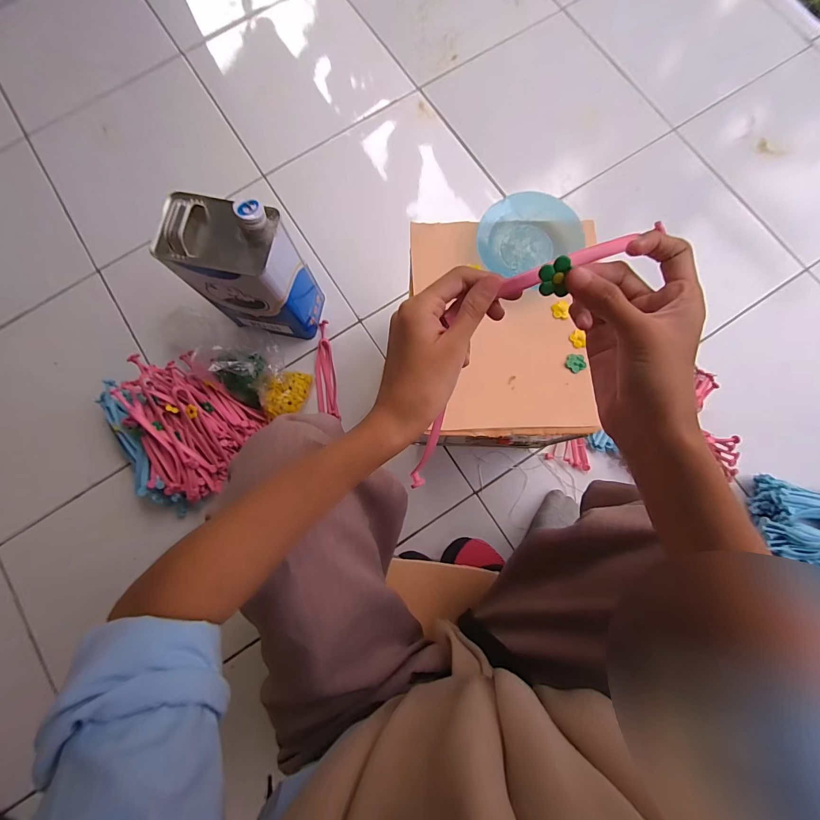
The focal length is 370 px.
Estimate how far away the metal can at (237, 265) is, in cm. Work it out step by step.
Opposite edges: (150, 251), (321, 290)
Physical span ≈ 29.8 cm
Span in pixels = √((321 - 150)² + (290 - 251)²) = 175 px
Depth = focal length · physical span / span in pixels = 370 · 29.8 / 175 = 63.0 cm
